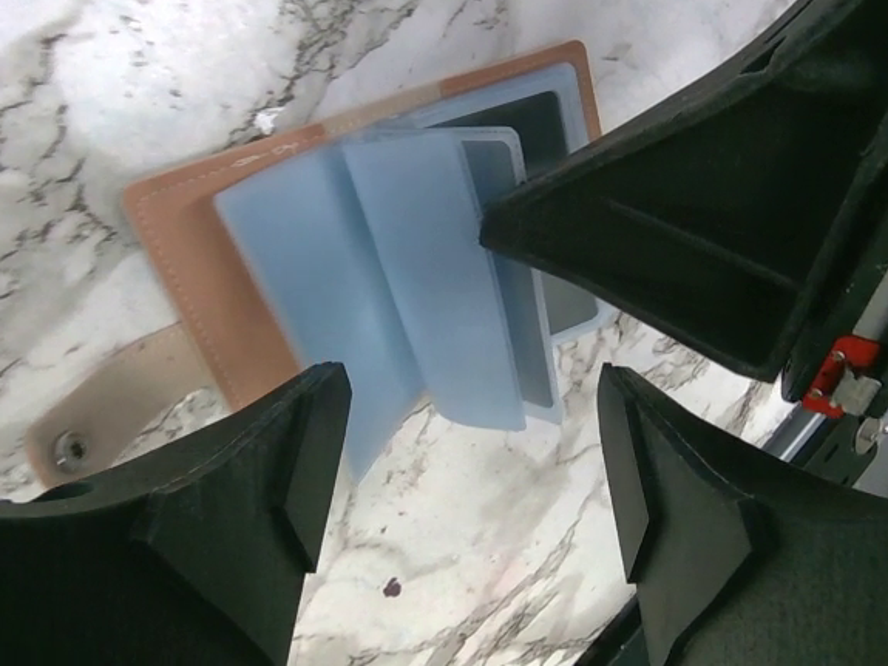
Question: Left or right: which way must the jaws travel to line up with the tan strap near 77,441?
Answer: left

